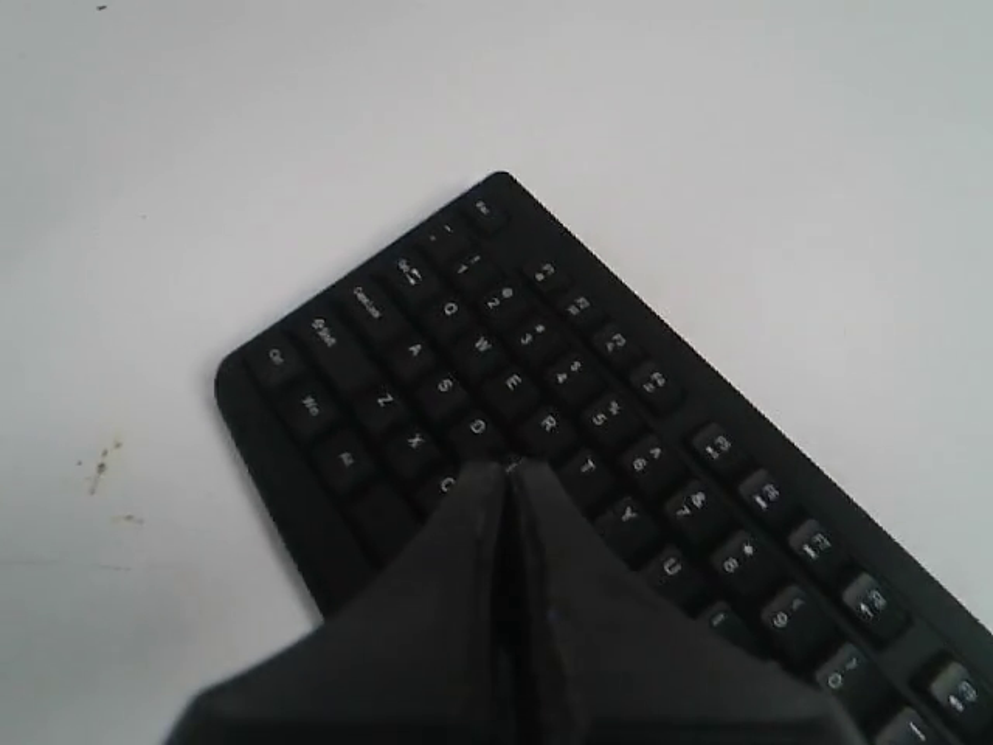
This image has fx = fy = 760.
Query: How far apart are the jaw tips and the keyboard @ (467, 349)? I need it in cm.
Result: about 14.6 cm
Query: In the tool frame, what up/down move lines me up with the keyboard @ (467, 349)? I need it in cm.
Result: down: 2.1 cm
